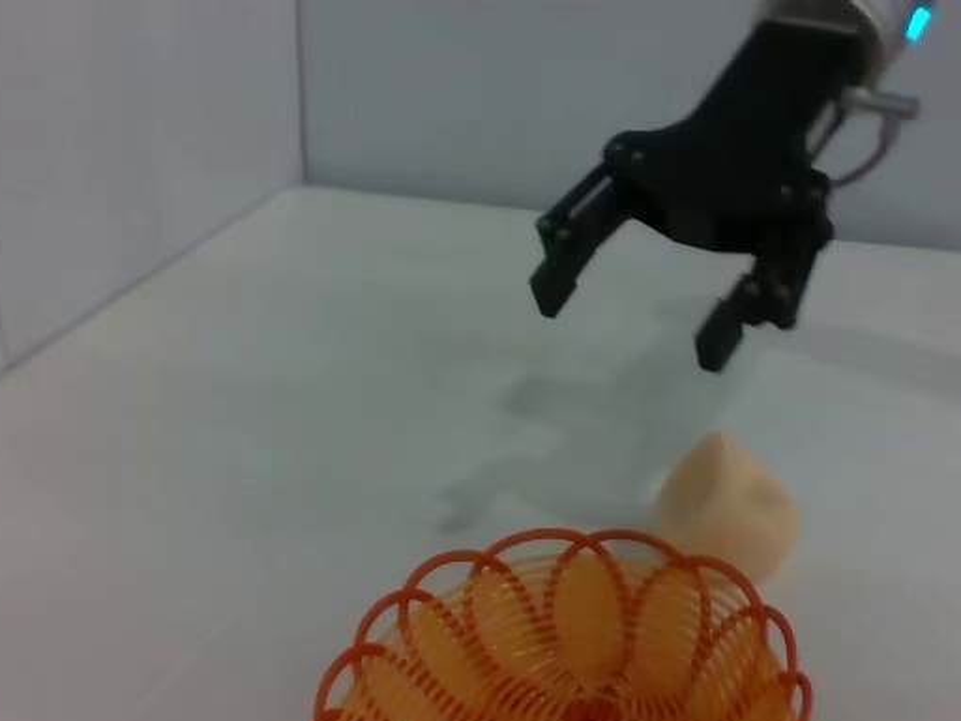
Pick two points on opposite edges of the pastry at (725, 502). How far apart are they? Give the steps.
True span ≈ 5.4 cm
Endpoints: (669, 474), (795, 537)
Apparent span = √((795 - 669)² + (537 - 474)²) = 141 px
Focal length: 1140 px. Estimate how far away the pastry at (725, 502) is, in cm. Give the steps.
Distance from the camera = focal length × true span / apparent span = 1140 × 5.4 / 141 = 43.7 cm
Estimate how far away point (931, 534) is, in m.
0.50
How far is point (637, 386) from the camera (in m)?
0.61
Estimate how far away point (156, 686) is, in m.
0.39
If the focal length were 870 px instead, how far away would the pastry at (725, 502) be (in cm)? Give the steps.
Distance from the camera = focal length × true span / apparent span = 870 × 5.4 / 141 = 33.3 cm
